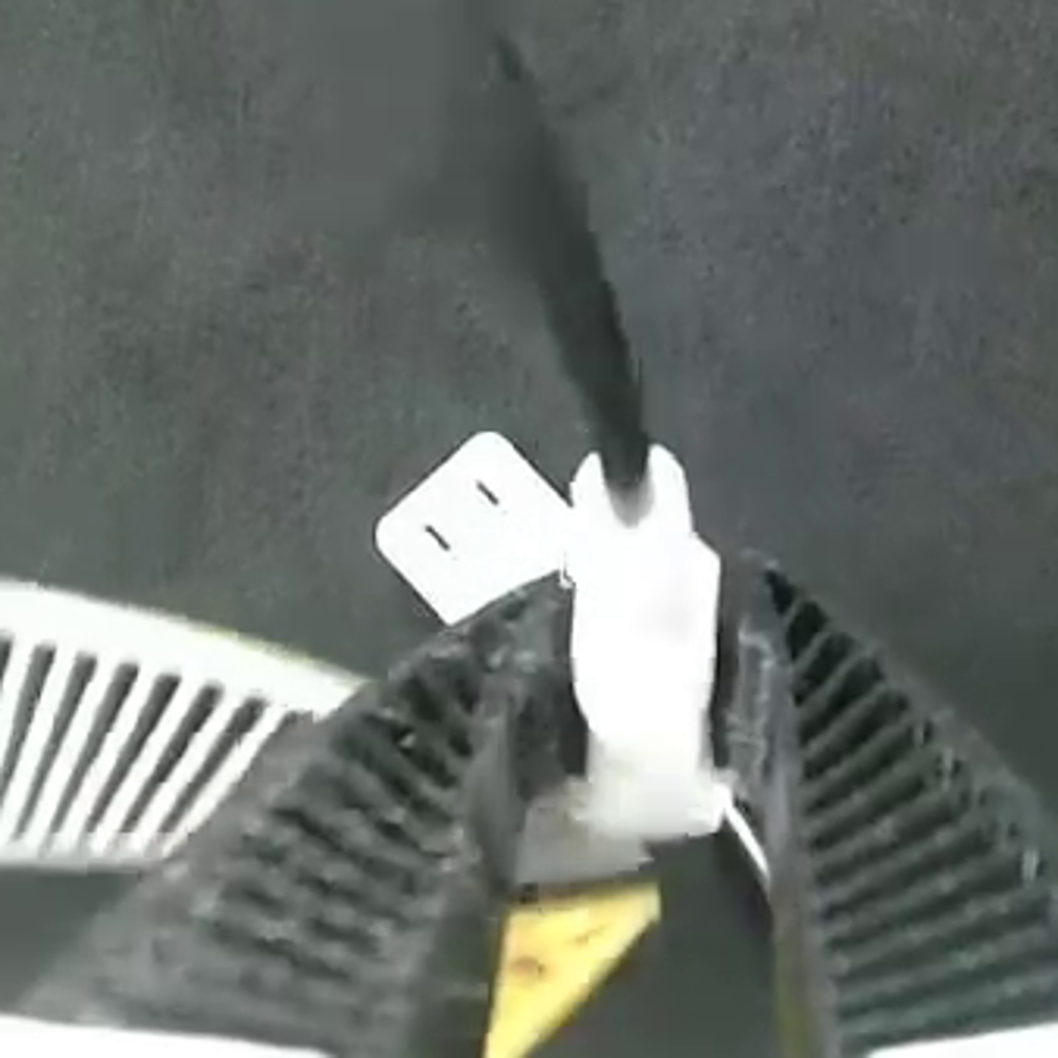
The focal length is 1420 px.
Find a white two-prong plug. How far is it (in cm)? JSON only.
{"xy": [640, 655], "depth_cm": 12.3}
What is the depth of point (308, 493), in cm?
27.0
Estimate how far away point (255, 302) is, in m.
0.27
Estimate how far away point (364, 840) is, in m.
0.09
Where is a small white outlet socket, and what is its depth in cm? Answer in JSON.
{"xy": [474, 521], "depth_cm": 27.0}
